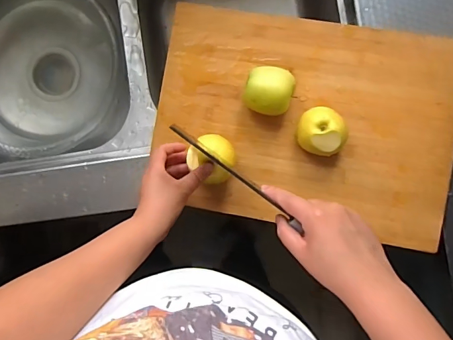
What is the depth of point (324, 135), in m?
0.51
